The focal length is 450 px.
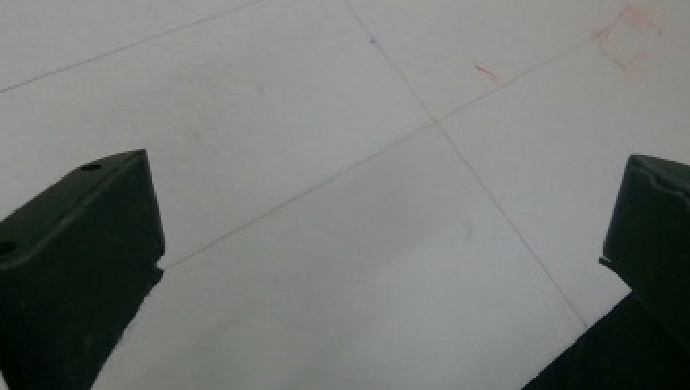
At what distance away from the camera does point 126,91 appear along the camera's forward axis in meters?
0.182

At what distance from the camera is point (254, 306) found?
0.159 metres

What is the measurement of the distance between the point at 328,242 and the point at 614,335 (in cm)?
12.3

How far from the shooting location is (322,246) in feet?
0.564

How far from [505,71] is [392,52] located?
0.058 meters

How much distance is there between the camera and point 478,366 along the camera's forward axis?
164 mm

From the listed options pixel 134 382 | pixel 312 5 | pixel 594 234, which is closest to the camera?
pixel 134 382

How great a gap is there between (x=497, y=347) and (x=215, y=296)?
0.353ft

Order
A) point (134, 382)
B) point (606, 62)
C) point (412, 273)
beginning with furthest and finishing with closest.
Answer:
point (606, 62)
point (412, 273)
point (134, 382)

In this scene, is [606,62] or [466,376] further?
[606,62]

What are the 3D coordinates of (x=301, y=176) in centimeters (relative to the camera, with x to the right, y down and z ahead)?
(-1.7, -0.7, 18.2)

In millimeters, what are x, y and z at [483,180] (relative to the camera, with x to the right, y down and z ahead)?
(61, -6, 196)

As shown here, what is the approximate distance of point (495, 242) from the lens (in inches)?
7.30

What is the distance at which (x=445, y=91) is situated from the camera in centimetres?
21.1

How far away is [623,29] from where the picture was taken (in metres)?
0.247

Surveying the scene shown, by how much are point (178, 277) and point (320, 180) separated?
6.5 centimetres

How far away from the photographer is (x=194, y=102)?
7.32 inches

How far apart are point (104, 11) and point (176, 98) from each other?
0.172ft

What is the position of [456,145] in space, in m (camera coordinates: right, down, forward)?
(0.050, -0.022, 0.200)

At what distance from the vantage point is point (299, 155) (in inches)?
7.27

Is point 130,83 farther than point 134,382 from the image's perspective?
Yes

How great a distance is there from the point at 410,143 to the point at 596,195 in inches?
3.57

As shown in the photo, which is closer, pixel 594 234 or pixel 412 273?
pixel 412 273
